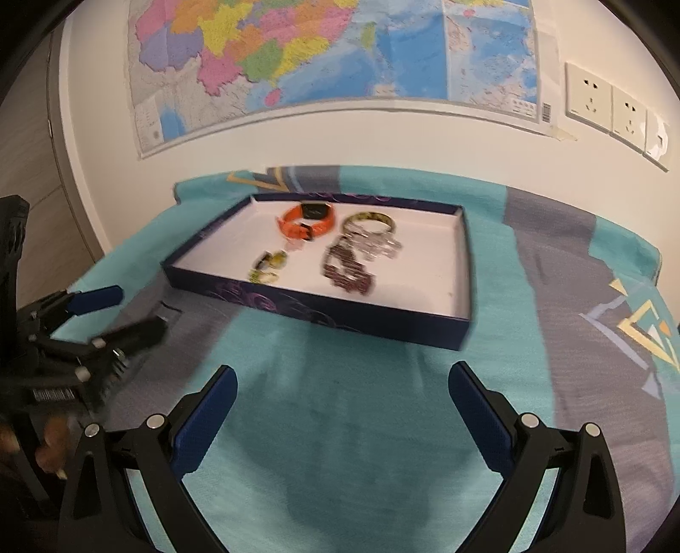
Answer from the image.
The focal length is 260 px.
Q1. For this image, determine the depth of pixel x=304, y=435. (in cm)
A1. 13.3

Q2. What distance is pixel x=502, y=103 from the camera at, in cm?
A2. 23.0

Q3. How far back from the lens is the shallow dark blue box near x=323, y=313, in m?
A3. 0.185

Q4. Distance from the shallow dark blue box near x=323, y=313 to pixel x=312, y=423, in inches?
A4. 3.0

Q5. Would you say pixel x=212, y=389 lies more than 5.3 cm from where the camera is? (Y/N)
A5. Y

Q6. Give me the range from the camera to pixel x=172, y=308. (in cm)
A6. 22.4

